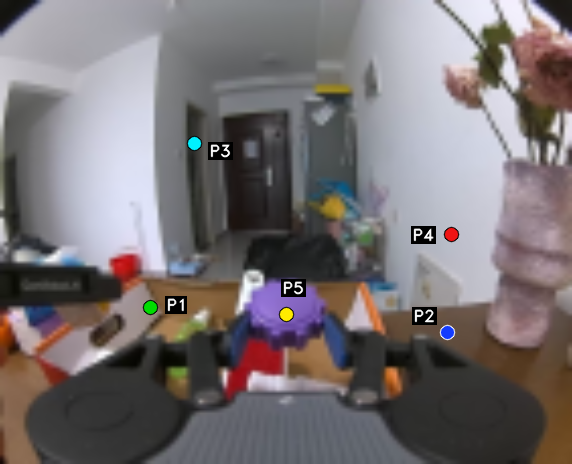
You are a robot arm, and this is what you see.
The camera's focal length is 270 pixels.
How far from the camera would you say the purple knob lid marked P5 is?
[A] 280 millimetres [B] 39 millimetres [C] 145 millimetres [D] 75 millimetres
C
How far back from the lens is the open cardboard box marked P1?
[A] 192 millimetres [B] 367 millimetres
B
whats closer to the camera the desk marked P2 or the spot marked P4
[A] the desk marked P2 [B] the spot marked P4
A
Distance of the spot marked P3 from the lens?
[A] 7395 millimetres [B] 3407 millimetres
B
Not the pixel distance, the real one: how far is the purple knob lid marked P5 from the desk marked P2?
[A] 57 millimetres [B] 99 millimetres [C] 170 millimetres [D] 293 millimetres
D
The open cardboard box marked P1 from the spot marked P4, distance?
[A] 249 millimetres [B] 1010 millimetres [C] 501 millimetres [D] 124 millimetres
B
